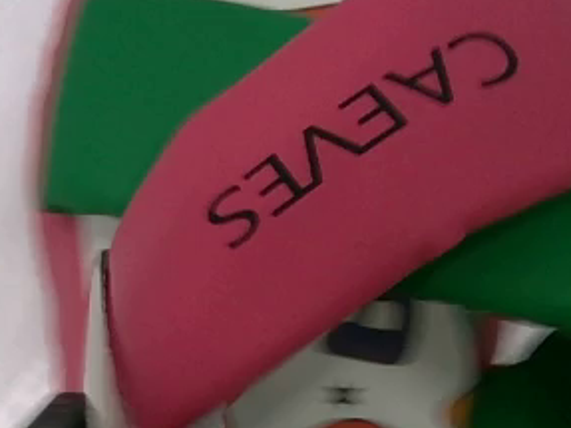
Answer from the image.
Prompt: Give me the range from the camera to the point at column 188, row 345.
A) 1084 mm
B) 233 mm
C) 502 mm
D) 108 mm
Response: D

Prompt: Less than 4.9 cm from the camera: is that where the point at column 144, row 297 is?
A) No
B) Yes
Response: A

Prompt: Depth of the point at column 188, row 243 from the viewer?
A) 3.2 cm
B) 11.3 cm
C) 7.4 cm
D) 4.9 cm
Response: B

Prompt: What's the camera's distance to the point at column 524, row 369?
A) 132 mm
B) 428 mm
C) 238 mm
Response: A

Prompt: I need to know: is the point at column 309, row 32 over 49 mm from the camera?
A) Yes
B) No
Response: A

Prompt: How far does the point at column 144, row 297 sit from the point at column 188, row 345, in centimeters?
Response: 1.1 cm

